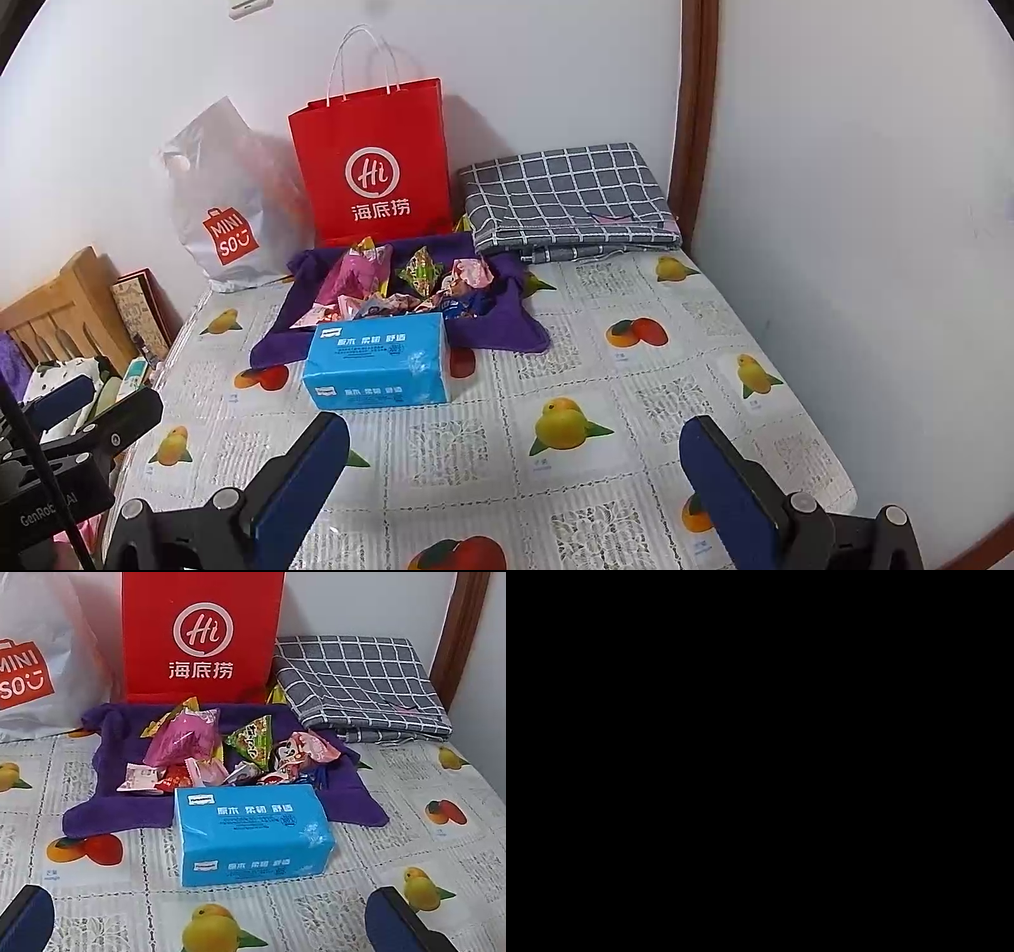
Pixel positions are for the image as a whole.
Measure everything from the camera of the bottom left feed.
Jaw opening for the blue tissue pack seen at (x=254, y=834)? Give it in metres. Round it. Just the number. 0.10
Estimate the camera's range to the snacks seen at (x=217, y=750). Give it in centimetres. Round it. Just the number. 51
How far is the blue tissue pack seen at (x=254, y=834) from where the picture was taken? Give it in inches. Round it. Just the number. 14
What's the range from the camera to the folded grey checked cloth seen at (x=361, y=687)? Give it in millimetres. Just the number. 645
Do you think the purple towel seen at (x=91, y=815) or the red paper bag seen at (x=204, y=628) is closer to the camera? purple towel
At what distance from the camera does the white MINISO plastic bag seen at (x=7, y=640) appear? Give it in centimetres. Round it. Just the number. 43
